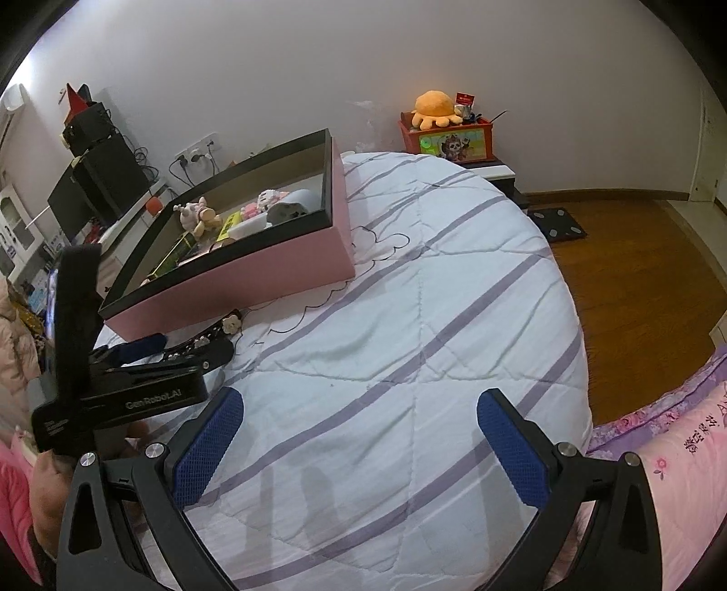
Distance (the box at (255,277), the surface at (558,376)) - 205 mm
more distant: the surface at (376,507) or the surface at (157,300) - the surface at (157,300)
